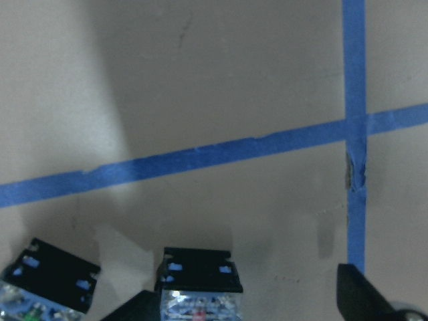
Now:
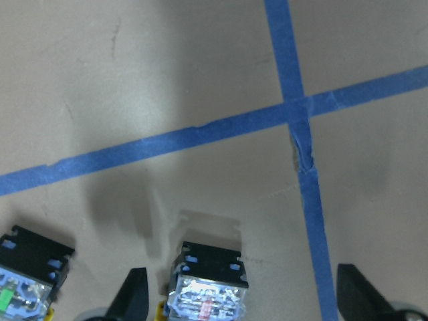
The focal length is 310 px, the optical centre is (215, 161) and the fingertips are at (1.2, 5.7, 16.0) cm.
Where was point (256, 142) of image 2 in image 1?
[312, 157]
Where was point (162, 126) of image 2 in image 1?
[219, 135]
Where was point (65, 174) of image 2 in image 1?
[103, 182]
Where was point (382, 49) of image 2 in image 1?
out of view
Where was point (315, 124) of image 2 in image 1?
[372, 142]
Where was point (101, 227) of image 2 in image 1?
[136, 240]
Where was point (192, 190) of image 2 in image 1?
[241, 204]
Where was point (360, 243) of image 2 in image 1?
[395, 263]
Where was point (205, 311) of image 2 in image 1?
out of view
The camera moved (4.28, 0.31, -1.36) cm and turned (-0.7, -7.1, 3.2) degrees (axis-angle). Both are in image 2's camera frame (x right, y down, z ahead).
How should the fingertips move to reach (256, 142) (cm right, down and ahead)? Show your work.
Match in image 1: (312, 157)
Lens distortion: small
Corrected for the turn = (312, 157) rotated by (0.7, 7.1, -3.2) degrees = (356, 146)
Shift in x = 356 − 256 = 100 px
Pixels from centre = 356 − 215 = 141 px
Depth = (focal length × move right − pixels from centre × move ahead) ÷ shift = (310 × 4.28 − 141 × (-1.36)) ÷ 100 = (1326.8 − (-191.76)) ÷ 100 = 1518.56 ÷ 100 = 15.2 cm
Right of the camera = (x − centre x) × depth ÷ focal length = (256 − 215) × 15.2 ÷ 310 = 2.0 cm
Down from the camera = (y − centre y) × depth ÷ focal length = (142 − 161) × 15.2 ÷ 310 = -0.9 cm
Offset = (right, down, depth) − fingertips = (2.0, -0.9, 15.2) − (1.2, 5.7, 16.0) = (0.8, -6.6, -0.8) cm
Would the fingertips close on that exact spot? no
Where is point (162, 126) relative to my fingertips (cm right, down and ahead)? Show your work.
Match in image 1: (219, 135)
Lens distortion: small
Corrected for the turn = (219, 135) rotated by (0.7, 7.1, -3.2) degrees = (256, 130)
Shift in x = 256 − 162 = 94 px
Pixels from centre = 256 − 215 = 41 px
Depth = (focal length × move right − pixels from centre × move ahead) ÷ shift = (310 × 4.28 − 41 × (-1.36)) ÷ 94 = (1326.8 − (-55.76)) ÷ 94 = 1382.56 ÷ 94 = 14.7 cm
Right of the camera = (x − centre x) × depth ÷ focal length = (162 − 215) × 14.7 ÷ 310 = -2.5 cm
Down from the camera = (y − centre y) × depth ÷ focal length = (126 − 161) × 14.7 ÷ 310 = -1.7 cm
Offset = (right, down, depth) − fingertips = (-2.5, -1.7, 14.7) − (1.2, 5.7, 16.0) = (-3.7, -7.4, -1.3) cm
Would the fingertips close on that exact spot? no
